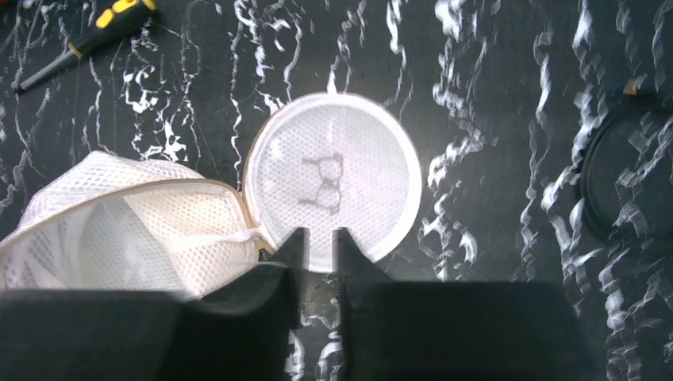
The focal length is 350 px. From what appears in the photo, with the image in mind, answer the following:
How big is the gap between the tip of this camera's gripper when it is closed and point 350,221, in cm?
16.9

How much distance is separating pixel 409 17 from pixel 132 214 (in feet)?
1.04

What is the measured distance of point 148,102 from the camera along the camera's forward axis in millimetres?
324

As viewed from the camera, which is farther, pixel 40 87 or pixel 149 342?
pixel 40 87

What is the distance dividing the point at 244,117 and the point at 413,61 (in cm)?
16.8

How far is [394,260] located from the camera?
0.32 meters

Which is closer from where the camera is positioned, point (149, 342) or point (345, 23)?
point (149, 342)

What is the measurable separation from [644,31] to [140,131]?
1.594 ft

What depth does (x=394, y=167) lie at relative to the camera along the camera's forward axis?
12.55 inches

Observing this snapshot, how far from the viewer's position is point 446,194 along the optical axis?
317 mm

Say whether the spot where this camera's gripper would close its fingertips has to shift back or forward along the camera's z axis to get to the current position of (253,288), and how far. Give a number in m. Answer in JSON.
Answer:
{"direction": "back", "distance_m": 0.068}

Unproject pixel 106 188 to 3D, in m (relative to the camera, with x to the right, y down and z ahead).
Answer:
(-0.171, -0.004, 0.253)

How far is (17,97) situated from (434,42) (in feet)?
1.32

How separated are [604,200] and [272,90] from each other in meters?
0.33

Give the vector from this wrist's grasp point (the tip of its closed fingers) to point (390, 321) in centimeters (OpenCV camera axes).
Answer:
(1.5, -0.1, -10.4)

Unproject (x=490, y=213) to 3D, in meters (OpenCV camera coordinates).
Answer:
(0.141, 0.018, 0.316)

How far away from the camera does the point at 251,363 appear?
0.07m

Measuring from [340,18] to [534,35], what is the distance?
7.30 inches

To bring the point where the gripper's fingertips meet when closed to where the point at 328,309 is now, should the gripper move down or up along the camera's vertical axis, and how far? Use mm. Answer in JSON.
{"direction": "down", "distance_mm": 88}

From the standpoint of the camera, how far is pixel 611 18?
1.061 feet

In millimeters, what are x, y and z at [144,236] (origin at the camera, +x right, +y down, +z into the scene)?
(-178, 40, 317)

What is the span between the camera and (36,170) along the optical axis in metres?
0.32

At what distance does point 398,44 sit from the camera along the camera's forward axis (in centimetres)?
32.4

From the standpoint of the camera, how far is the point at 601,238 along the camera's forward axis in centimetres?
31.4
